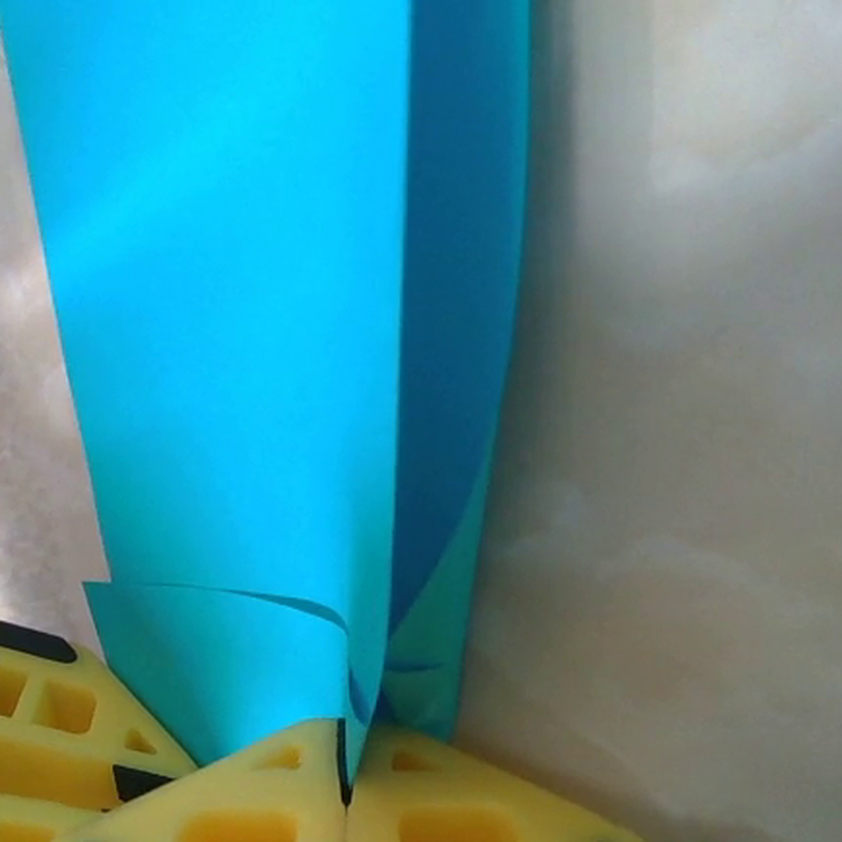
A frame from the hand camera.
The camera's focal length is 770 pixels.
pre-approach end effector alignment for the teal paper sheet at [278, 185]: 1 cm left; 6 cm up.
